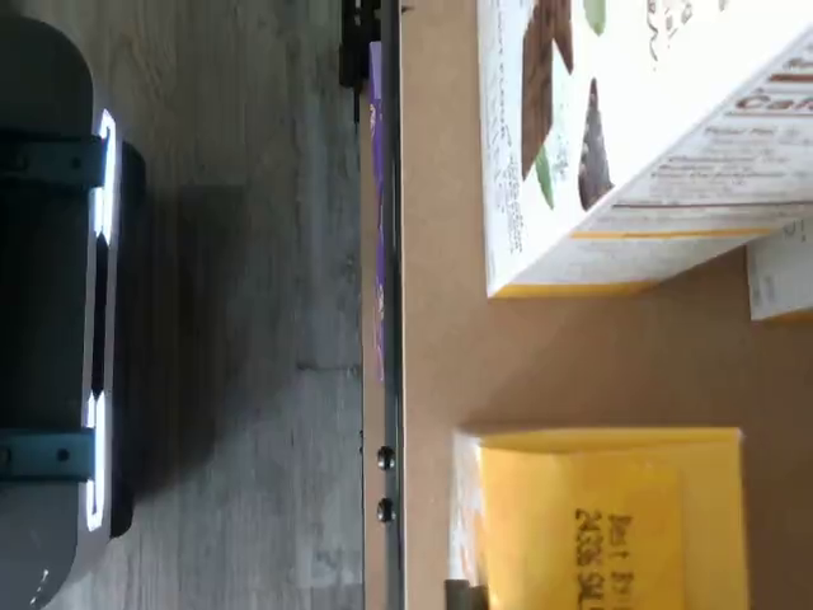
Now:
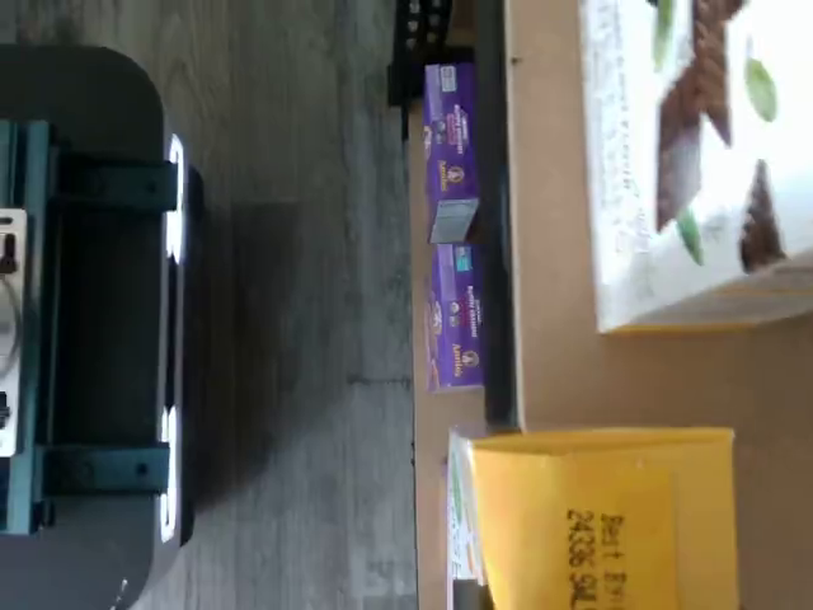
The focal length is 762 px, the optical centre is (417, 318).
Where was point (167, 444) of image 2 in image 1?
[92, 429]
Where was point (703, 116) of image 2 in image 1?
[553, 43]
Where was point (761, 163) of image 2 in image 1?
[594, 82]
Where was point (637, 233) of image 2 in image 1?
[509, 183]
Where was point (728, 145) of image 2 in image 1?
[570, 70]
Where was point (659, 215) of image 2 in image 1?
[523, 159]
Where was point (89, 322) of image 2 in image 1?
[10, 301]
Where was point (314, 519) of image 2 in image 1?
[260, 508]
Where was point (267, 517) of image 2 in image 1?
[212, 507]
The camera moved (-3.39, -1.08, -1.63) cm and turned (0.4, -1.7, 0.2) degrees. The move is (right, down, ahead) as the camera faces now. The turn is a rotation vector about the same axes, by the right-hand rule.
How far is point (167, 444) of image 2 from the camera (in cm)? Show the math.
Same point in image 1: (92, 429)
Lens distortion: small
Corrected for the turn = (92, 429) rotated by (-0.4, 1.7, -0.2) degrees = (118, 434)
Shift in x = 118 - 167 = -49 px
Pixels from centre = 118 - 417 = -299 px
Depth = (focal length × move right - pixels from centre × move ahead) / shift = (762 × (-3.39) - (-299) × (-1.63)) / (-49) = (-2583.18 - 487.37) / (-49) = -3070.55 / (-49) = 62.7 cm
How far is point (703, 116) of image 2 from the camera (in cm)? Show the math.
Same point in image 1: (553, 43)
Lens distortion: small
Corrected for the turn = (553, 43) rotated by (-0.4, 1.7, -0.2) degrees = (575, 47)
Shift in x = 575 - 703 = -128 px
Pixels from centre = 575 - 417 = 158 px
Depth = (focal length × move right - pixels from centre × move ahead) / shift = (762 × (-3.39) - 158 × (-1.63)) / (-128) = (-2583.18 - (-257.54)) / (-128) = -2325.64 / (-128) = 18.2 cm
